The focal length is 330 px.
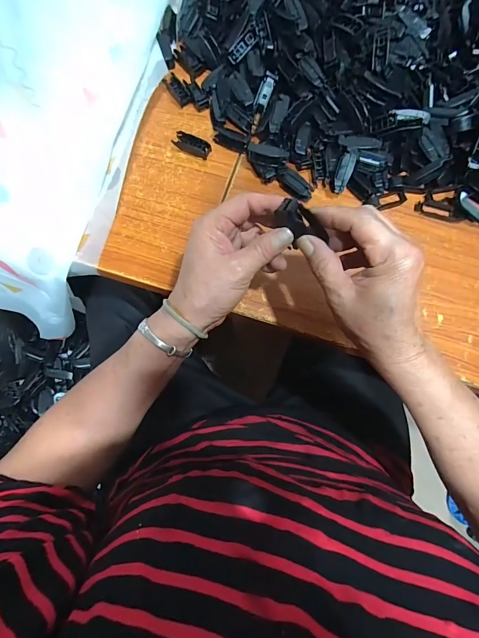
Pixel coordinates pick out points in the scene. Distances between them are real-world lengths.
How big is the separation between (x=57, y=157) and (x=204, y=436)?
38.6 cm

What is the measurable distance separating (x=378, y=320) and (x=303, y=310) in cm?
13.3

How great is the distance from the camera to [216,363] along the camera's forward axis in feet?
3.313

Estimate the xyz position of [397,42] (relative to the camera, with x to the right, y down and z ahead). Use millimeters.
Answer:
(182, -320, 385)

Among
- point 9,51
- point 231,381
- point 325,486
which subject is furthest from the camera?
point 231,381

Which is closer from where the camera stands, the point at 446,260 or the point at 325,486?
the point at 325,486

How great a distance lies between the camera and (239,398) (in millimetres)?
482

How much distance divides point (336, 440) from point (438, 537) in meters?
0.163

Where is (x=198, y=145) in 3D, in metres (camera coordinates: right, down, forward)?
(-0.051, -0.216, 0.414)

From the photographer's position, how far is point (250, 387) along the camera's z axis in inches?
37.86

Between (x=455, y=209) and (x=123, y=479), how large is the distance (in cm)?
50.7

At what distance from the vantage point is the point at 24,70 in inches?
14.34

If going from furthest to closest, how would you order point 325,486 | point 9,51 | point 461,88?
point 461,88
point 9,51
point 325,486

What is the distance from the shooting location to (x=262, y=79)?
0.395 m

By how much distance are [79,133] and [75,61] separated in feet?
0.265

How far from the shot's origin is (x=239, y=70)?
40.6 cm

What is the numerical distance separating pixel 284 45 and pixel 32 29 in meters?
0.284

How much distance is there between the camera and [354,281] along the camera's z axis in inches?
9.89

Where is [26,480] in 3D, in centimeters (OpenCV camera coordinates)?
(-17.4, 13.3, 27.3)

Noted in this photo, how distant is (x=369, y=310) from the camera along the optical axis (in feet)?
0.796

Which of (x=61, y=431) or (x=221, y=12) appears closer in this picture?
(x=61, y=431)

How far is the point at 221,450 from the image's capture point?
0.351 meters
